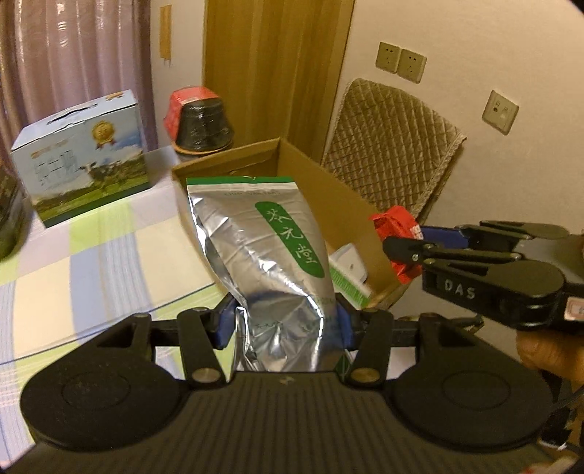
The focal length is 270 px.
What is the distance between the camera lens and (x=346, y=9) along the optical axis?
65.6 cm

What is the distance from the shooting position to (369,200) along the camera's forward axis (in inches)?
33.93

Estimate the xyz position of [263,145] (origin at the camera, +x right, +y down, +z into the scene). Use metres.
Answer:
(-0.041, -0.154, 0.465)

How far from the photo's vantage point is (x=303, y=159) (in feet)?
1.50

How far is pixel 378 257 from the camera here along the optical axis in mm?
393

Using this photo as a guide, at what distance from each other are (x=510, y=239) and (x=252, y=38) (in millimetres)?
726

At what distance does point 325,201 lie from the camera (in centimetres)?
45.4

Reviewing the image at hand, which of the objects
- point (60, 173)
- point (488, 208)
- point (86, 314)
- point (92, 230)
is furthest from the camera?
point (488, 208)

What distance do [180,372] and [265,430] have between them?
325mm

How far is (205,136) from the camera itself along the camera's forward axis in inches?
19.17

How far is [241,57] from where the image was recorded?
0.61 meters

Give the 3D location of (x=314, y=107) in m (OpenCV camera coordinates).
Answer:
(0.098, -0.444, 0.894)

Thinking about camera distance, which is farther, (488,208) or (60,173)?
(488,208)

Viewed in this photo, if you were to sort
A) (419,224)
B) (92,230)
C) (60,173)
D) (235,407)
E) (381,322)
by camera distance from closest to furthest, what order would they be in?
(235,407) < (381,322) < (60,173) < (92,230) < (419,224)

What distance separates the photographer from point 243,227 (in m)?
0.14

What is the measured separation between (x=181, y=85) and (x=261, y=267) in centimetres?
86.4

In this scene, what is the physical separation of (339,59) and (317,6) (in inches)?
9.02

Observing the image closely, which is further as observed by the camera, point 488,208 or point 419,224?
point 419,224

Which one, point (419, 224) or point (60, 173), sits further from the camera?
point (419, 224)

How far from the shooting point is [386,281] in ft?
1.28

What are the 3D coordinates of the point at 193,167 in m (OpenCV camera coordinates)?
(-0.148, -0.104, 0.407)

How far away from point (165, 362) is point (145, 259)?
186 millimetres

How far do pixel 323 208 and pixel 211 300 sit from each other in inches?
9.39
